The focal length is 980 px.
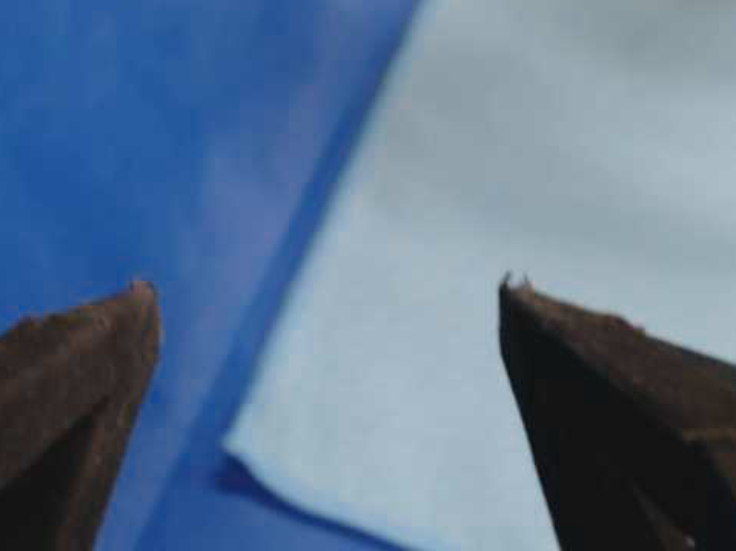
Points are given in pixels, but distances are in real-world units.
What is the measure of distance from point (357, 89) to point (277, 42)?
3.2cm

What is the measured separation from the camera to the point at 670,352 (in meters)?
0.11

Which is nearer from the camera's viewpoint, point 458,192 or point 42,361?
point 42,361

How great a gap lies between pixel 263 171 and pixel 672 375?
0.20 m

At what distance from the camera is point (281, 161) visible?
29.2 centimetres

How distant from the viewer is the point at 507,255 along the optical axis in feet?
0.92

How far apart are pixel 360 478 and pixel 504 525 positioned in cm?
3.7

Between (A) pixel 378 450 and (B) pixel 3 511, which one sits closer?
(B) pixel 3 511

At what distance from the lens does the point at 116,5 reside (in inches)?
12.59

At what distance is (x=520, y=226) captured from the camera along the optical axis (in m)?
0.28

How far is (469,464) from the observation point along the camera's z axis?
0.822 feet

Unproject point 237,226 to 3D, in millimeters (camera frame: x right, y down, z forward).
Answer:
(-38, -14, 281)

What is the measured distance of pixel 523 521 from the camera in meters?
0.24

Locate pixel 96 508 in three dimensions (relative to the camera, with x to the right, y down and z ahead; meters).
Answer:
(-0.037, 0.032, 0.131)

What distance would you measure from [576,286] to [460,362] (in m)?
0.04

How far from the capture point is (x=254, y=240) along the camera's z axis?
279mm

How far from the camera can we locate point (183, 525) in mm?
239

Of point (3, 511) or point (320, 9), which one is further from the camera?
point (320, 9)

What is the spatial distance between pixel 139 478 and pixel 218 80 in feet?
0.42

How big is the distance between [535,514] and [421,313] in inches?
2.41

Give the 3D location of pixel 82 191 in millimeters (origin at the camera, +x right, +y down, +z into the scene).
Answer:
(-84, -25, 284)
